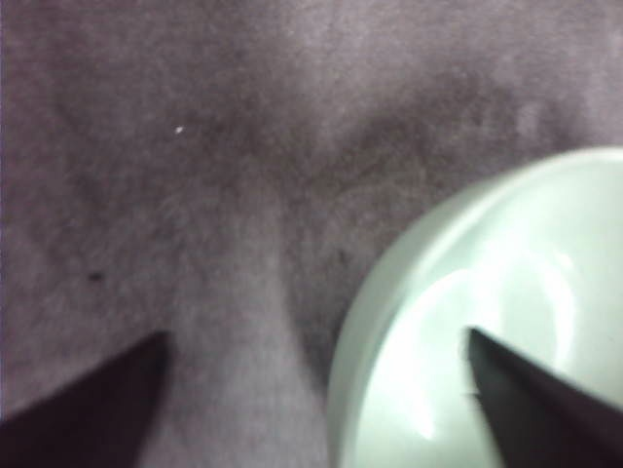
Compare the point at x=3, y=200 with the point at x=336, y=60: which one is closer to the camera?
The point at x=3, y=200 is closest.
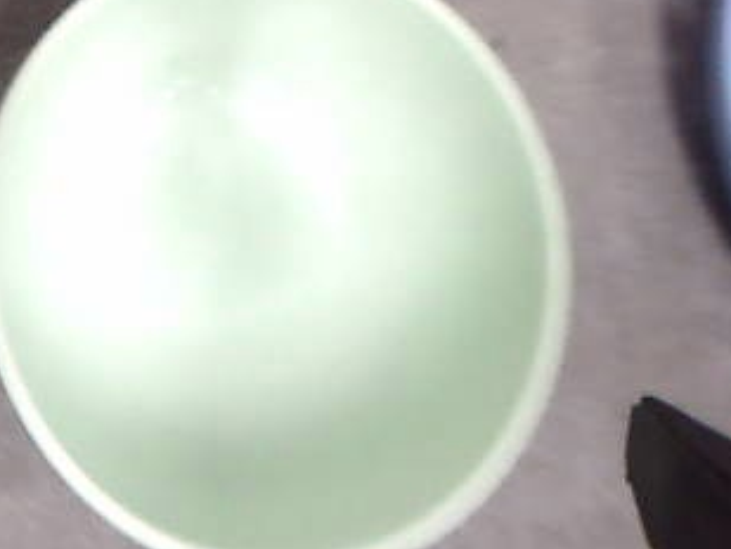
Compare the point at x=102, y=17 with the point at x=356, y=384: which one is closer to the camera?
The point at x=102, y=17 is closest.
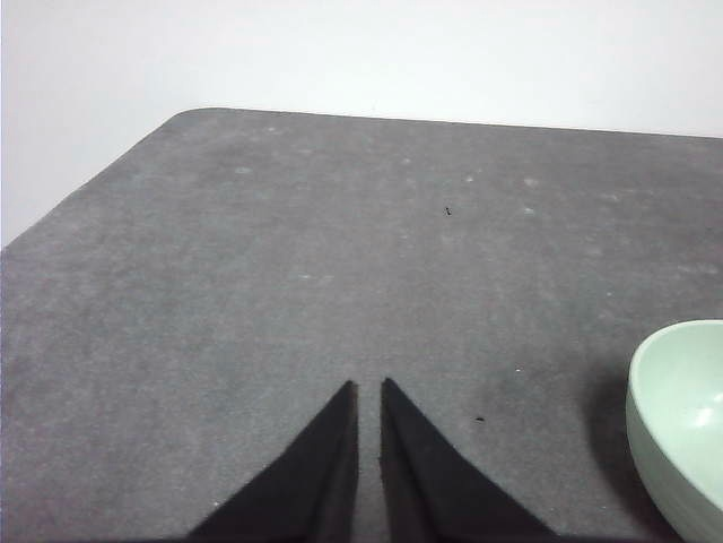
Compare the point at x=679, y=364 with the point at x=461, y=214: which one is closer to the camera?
The point at x=679, y=364 is closest.
